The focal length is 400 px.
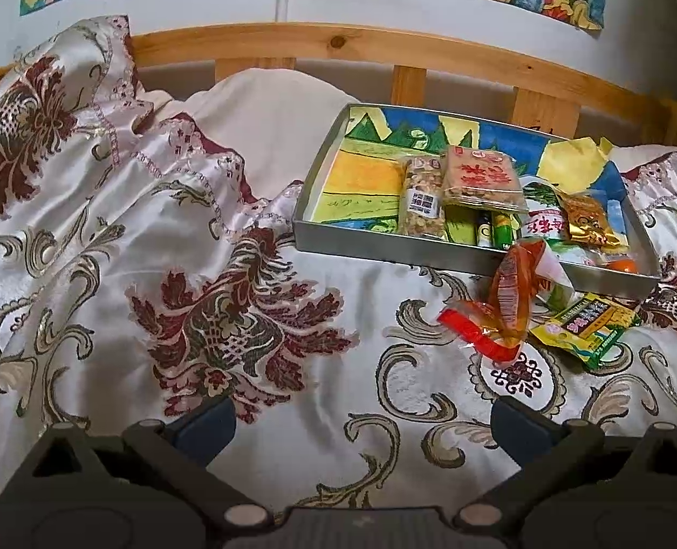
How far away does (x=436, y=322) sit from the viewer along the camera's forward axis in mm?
285

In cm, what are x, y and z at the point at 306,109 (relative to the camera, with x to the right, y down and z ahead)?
(-4.3, -21.3, 48.4)

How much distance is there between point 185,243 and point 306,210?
0.391 feet

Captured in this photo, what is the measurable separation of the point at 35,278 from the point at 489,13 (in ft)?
2.260

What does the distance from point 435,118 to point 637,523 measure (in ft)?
1.684

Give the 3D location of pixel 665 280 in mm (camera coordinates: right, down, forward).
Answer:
(335, 0, 310)

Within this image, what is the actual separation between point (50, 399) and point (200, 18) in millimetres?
610

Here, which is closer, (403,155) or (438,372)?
(438,372)

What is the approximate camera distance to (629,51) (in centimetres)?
49.8

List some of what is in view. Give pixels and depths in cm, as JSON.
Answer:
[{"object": "bedspread", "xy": [231, 306], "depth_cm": 26.5}]

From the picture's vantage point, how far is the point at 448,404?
22.6 cm

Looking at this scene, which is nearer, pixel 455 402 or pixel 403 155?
pixel 455 402

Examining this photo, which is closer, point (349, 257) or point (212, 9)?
point (349, 257)

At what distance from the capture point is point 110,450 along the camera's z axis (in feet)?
0.262

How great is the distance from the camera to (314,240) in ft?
1.132

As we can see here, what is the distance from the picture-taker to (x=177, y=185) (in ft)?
1.066

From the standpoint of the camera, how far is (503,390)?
0.231m

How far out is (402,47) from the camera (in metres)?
0.495
